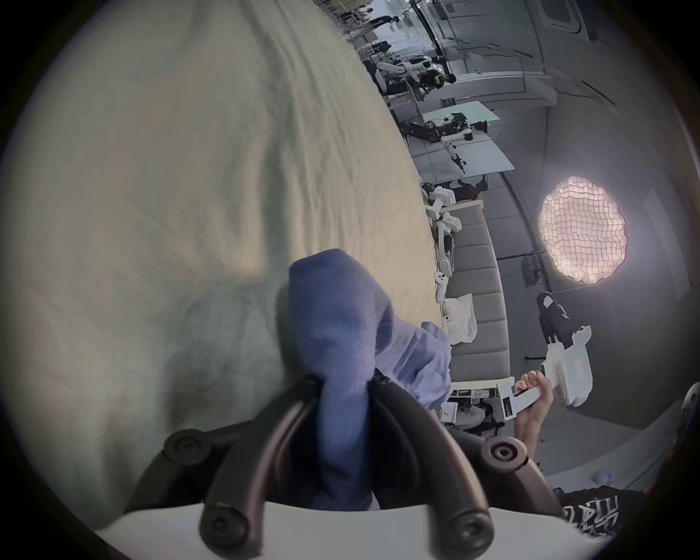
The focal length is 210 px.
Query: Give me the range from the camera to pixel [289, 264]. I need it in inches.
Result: Around 4.6 inches.
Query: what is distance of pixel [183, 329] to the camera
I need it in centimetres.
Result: Around 6.0 centimetres.
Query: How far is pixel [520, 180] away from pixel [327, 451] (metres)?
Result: Around 8.934 metres.
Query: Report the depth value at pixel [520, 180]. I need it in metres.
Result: Around 5.290 metres.
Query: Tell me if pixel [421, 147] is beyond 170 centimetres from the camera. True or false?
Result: True.
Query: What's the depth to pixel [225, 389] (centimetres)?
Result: Around 7.0 centimetres.
